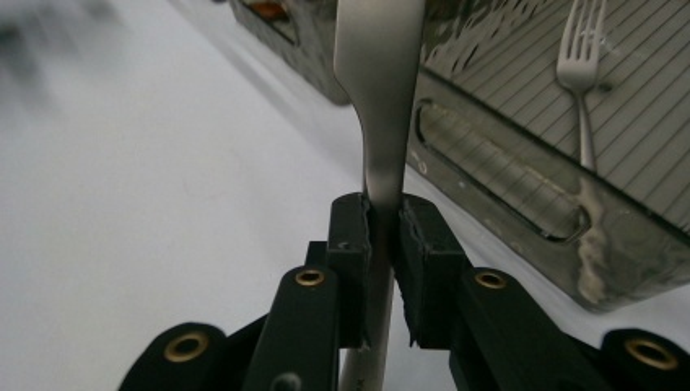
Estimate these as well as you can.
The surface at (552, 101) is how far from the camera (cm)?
The z-distance from the camera to the surface at (552, 101) is 22.1 centimeters.

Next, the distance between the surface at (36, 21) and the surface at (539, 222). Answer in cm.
The distance of the surface at (36, 21) from the surface at (539, 222) is about 47.5 centimeters.

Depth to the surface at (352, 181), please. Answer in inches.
In this image, the depth of the surface at (352, 181) is roughly 8.3 inches.

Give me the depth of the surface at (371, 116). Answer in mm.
The camera is separated from the surface at (371, 116) by 87 millimeters.

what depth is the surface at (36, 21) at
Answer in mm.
Measured from the camera, the surface at (36, 21) is 347 millimeters away.

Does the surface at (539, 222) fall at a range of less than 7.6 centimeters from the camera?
No

